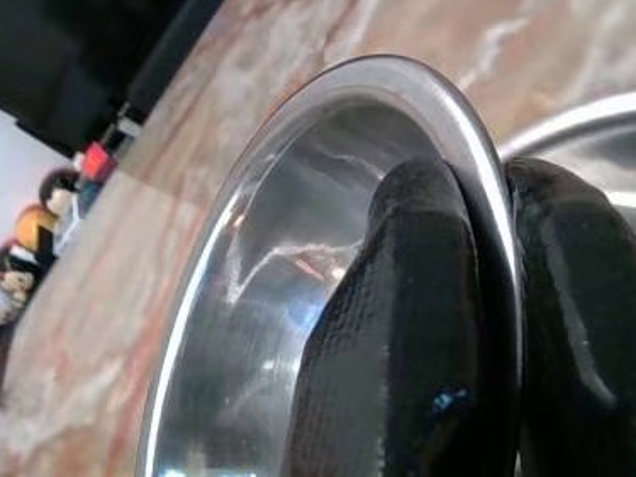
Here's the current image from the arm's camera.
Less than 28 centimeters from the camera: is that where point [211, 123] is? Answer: Nope.
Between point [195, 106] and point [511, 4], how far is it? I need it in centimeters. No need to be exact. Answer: 40 centimeters.
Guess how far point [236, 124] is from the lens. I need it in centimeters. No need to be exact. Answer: 51 centimeters.
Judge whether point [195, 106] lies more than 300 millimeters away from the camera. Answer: Yep.
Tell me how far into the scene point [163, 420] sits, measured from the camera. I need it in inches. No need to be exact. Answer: 7 inches.
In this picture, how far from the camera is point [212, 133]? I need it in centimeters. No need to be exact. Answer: 55 centimeters.
